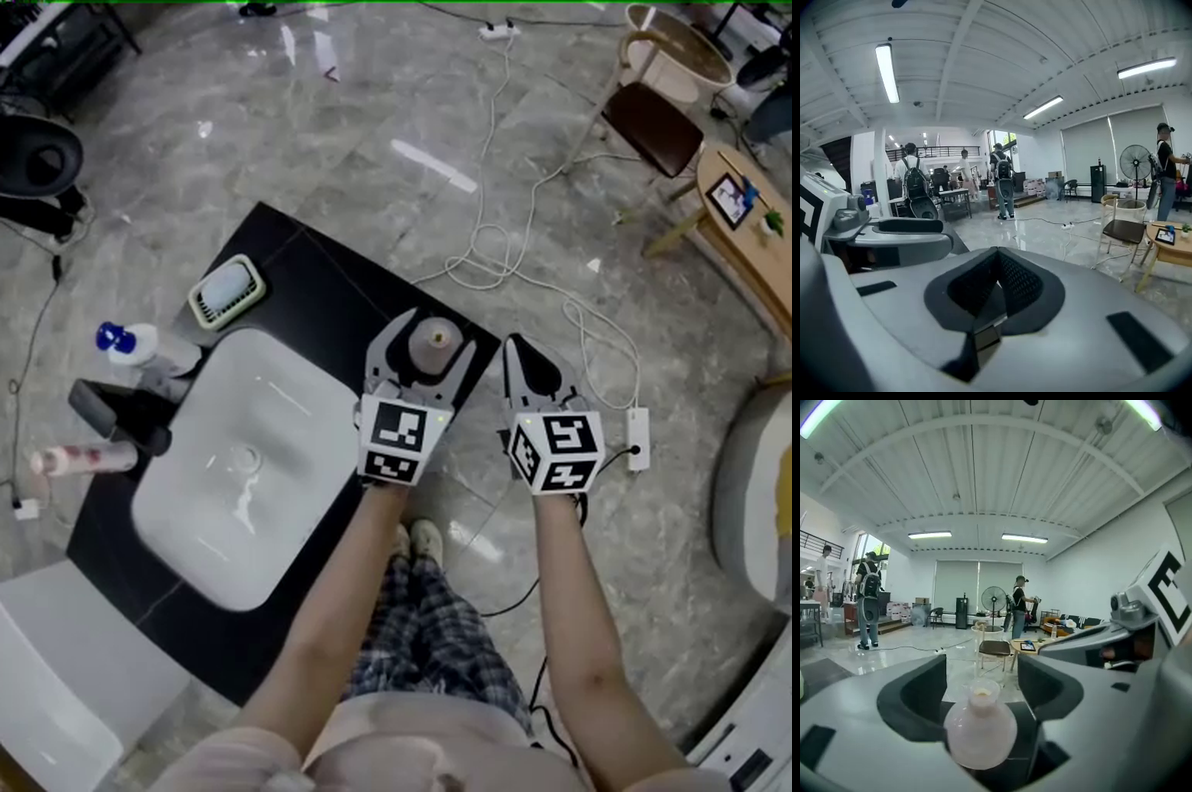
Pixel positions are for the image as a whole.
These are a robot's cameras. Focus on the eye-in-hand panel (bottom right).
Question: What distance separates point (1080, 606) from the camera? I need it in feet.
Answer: Approximately 10.7 ft.

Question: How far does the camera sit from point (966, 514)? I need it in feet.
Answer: It's 8.2 ft away.

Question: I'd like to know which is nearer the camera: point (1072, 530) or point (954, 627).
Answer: Point (1072, 530), by the look of it.

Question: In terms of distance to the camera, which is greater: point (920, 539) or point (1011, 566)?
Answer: It would be point (1011, 566).

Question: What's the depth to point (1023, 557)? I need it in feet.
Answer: About 16.2 ft.

